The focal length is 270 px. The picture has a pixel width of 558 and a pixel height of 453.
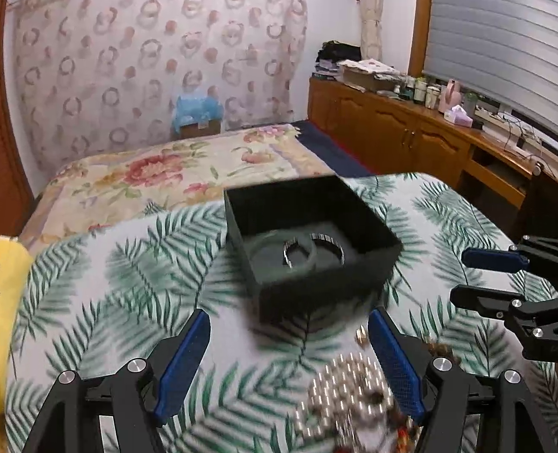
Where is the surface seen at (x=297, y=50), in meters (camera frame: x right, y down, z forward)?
(0.138, -1.459, 1.840)

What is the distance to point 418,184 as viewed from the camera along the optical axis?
41.2 cm

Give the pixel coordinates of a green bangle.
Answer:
[275, 252]

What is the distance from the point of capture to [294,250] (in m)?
0.266

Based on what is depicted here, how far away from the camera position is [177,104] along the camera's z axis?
176.5 cm

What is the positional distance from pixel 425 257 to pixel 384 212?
0.089m

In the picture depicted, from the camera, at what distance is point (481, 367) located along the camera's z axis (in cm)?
16.3

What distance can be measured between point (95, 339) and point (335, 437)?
212mm

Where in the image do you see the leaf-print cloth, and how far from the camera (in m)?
[127, 278], 0.235 m

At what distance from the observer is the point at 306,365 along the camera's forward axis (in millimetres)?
180

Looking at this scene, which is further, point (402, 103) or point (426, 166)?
point (402, 103)

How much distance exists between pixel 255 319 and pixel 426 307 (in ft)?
0.536

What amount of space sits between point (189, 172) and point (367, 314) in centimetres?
96.3

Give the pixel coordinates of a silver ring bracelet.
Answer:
(327, 246)

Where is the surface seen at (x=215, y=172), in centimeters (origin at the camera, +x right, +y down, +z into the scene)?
(-25.6, -21.9, 103.3)

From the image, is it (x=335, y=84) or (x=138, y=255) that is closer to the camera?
(x=138, y=255)

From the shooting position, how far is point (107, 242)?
0.273 metres

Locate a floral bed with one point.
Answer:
[153, 170]

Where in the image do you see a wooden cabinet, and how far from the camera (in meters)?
(411, 136), 1.332 meters

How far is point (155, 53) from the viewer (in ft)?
4.761

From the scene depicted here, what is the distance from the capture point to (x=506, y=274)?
0.254 meters

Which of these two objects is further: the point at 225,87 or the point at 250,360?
the point at 225,87
